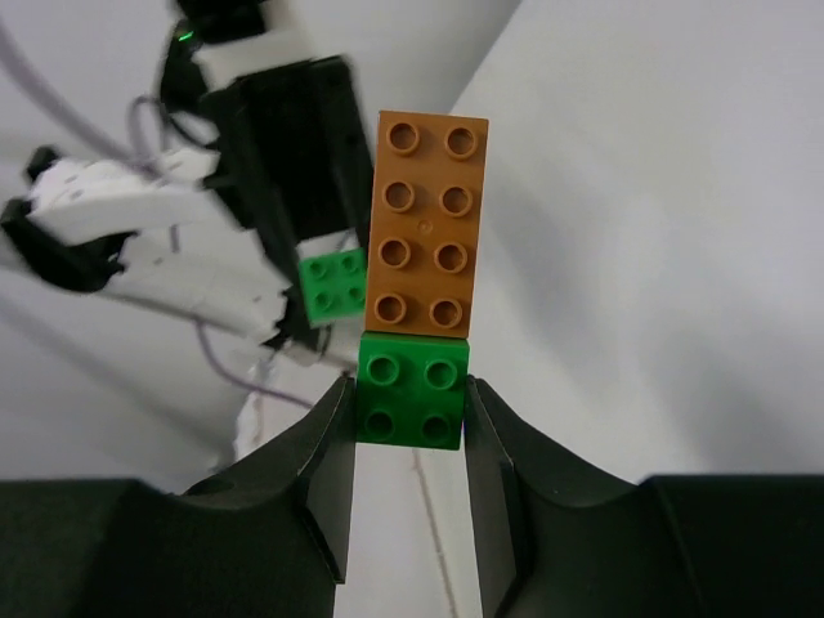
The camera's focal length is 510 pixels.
Whats the length of the orange-brown brick at x=430, y=164
(Unit: cm) A rough figure will do. ~6 centimeters
Compared to 6.3 centimeters, is the orange-brown brick at x=430, y=164 wider? no
Which is farther away in this picture, the small green brick at x=332, y=277 or the orange-brown brick at x=430, y=164? the small green brick
